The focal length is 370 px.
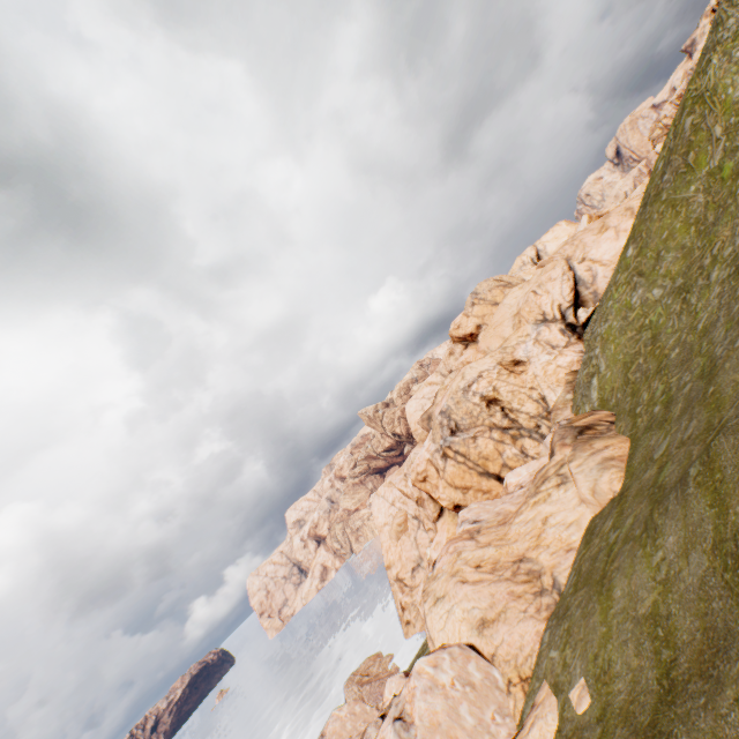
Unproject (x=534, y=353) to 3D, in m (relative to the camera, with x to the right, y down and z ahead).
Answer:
(20.80, -1.97, 46.72)

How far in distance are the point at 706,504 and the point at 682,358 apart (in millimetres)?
14765

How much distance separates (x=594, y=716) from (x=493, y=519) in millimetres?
18762

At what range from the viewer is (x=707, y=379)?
16125mm

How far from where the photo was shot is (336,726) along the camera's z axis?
122ft

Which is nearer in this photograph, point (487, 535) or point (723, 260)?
point (723, 260)

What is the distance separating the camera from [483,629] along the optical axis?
20156 mm

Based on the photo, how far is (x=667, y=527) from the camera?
11.8 metres

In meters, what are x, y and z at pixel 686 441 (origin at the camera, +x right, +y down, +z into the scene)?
(12.38, 2.82, 14.44)

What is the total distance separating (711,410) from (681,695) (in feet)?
32.4

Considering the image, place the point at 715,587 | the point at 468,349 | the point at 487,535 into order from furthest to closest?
the point at 468,349 → the point at 487,535 → the point at 715,587

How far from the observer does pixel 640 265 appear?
101 ft

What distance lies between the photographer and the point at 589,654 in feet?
43.2

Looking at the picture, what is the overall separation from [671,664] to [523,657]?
36.4 feet

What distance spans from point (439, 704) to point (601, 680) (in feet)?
26.9

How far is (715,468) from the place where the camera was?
1015 centimetres

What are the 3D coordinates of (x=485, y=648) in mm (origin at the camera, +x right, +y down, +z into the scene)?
(6119, 14705, 19484)

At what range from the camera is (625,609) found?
12.3m

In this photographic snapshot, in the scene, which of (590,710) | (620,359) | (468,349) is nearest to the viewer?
(590,710)

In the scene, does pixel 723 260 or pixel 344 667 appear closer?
pixel 723 260

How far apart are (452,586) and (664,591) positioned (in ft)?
48.6

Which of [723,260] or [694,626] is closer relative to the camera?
[694,626]

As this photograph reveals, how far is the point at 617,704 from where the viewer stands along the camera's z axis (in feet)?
34.8
